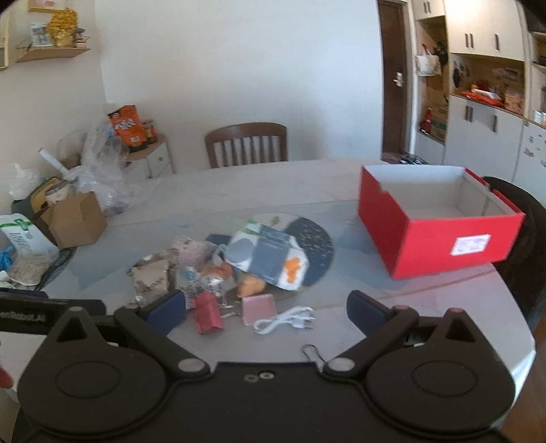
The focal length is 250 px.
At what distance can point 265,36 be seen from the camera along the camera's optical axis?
104.5cm

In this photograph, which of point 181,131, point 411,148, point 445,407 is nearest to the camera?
point 445,407

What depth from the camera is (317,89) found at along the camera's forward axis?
1.226 m

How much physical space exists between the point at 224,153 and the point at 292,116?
444mm

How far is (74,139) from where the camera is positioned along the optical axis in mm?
861

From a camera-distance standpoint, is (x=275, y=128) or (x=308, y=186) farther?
(x=275, y=128)

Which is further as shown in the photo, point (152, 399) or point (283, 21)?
point (283, 21)

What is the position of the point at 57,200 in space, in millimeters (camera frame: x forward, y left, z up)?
(543, 612, 95)

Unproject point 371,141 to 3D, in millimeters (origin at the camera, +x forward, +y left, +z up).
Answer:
(1396, -629, 559)

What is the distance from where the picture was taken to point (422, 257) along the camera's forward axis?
1.073 ft

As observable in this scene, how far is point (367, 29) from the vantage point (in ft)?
3.254

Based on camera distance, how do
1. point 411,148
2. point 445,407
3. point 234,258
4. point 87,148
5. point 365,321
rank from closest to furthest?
point 445,407
point 365,321
point 234,258
point 87,148
point 411,148

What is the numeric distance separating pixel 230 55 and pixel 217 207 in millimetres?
1018

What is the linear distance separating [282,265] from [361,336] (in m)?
0.141

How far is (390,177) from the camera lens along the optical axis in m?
0.470

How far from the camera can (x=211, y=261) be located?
43.6cm

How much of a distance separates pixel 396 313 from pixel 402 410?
0.172ft

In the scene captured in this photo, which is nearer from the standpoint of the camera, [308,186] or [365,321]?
[365,321]

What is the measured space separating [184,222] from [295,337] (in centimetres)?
37.6

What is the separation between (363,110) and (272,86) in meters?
0.548

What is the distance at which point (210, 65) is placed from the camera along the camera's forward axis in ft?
3.702

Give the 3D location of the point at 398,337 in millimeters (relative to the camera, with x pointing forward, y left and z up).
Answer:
(68, -41, -33)

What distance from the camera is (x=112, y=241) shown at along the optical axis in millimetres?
522
